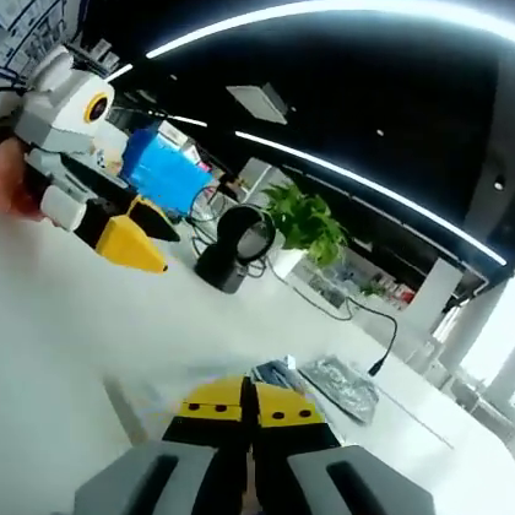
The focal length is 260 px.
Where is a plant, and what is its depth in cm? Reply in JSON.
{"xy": [299, 215], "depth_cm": 84.5}
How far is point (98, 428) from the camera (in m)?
0.086
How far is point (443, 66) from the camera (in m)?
1.335
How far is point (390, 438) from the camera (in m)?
0.236
